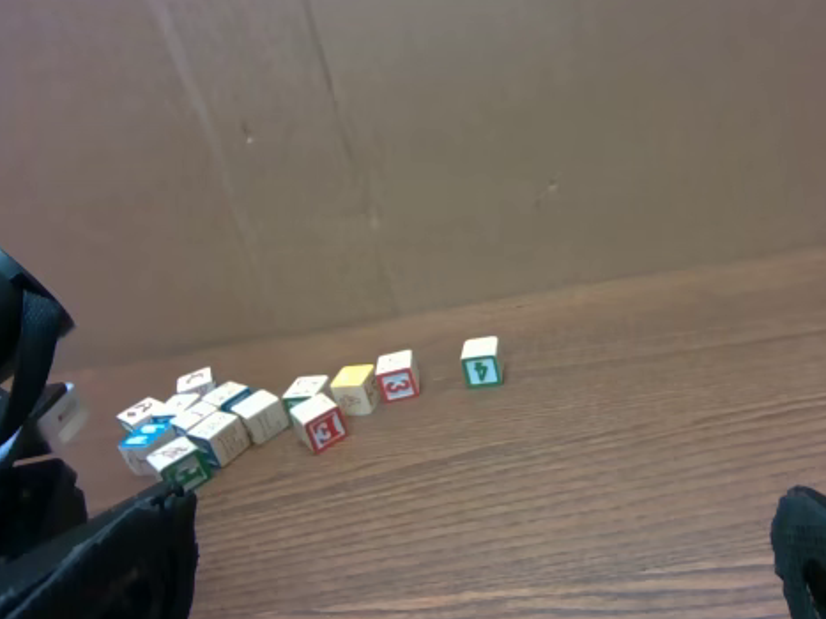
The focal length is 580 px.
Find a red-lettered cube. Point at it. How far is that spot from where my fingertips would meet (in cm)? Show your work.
Where the fingertips would meet: pixel (497, 514), depth ~ 9.5 cm
Red-lettered cube: pixel (321, 423), depth ~ 44.1 cm
Forward = object depth - fingertip depth = 44.1 - 9.5 = 34.6 cm
Right of the fingertips ~ -13.7 cm
Down from the fingertips ~ 5.8 cm
Straight-line distance = sqrt(forward**2 + right**2 + down**2) = sqrt(34.6**2 + (-13.7)**2 + 5.8**2) = 37.7 cm
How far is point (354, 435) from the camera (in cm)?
45.6
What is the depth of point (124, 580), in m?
0.072
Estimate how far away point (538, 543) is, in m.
0.323
